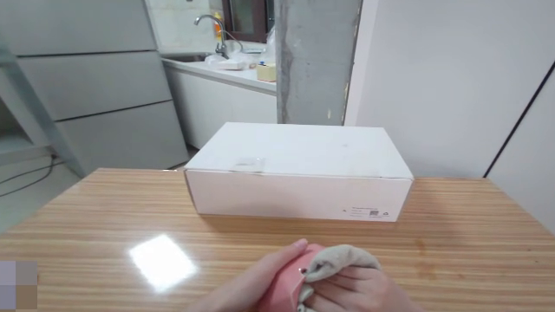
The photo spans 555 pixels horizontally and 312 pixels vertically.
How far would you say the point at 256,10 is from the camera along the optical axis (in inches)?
70.18

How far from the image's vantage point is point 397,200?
0.415 meters

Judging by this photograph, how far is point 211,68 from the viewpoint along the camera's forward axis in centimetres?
126.8

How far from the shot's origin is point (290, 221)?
474 millimetres

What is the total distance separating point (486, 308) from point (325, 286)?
223 millimetres

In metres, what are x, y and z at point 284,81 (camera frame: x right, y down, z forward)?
(0.023, -0.303, 0.812)

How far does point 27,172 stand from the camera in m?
2.032

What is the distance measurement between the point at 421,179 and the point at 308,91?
434mm

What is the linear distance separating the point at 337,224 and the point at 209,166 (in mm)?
248

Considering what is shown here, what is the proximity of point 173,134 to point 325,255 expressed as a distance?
5.451ft

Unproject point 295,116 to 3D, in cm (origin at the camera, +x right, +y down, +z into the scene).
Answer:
(5.8, -16.9, 86.3)

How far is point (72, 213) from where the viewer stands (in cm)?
51.3

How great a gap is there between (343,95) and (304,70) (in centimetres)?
15.3

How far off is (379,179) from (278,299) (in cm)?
23.7

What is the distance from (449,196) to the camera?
0.512 m

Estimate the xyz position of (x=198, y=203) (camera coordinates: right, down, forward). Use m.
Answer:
(-0.130, 0.106, 0.481)

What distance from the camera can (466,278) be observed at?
0.350 metres

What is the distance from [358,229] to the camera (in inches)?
17.65
